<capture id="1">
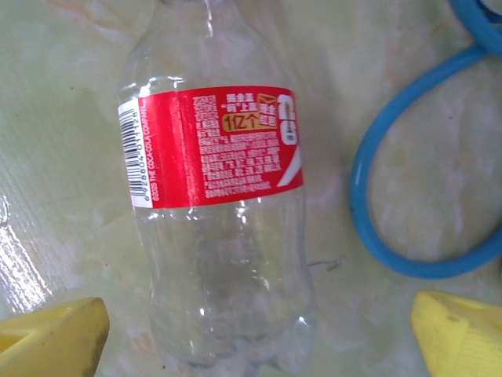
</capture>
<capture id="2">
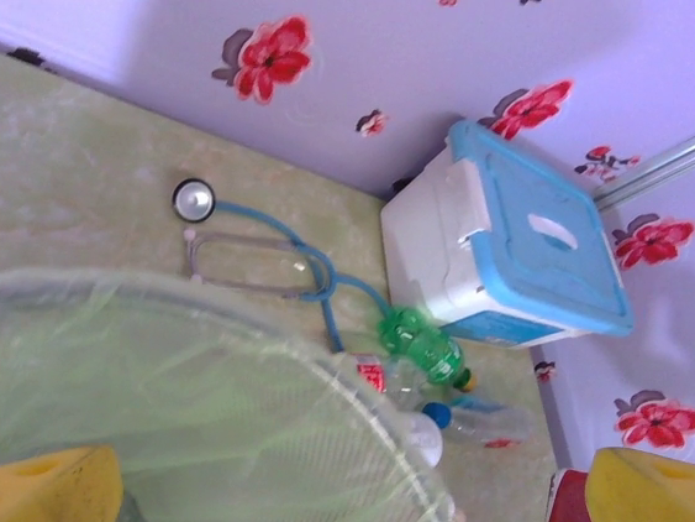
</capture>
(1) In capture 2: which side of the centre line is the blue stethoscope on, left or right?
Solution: left
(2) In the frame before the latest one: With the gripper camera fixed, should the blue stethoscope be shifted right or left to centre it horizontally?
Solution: left
